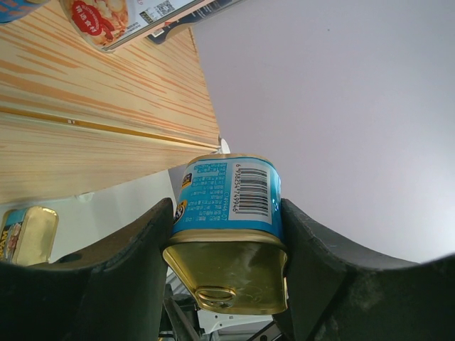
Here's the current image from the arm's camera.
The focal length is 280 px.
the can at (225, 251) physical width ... 4 cm
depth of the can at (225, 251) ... 11 cm
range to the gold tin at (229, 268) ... 13 cm
